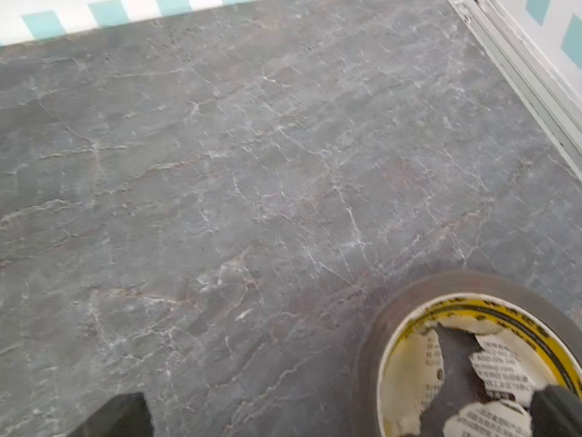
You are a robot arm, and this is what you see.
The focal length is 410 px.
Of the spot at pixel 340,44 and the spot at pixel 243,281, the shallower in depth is the spot at pixel 243,281.
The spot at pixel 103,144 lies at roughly eleven inches from the camera.
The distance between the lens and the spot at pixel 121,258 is nine inches.
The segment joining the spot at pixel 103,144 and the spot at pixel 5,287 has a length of four inches.
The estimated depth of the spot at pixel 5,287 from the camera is nine inches.
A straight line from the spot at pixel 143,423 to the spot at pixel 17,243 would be eight inches long.
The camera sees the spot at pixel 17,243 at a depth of ten inches.
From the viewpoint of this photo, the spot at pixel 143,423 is four inches away.
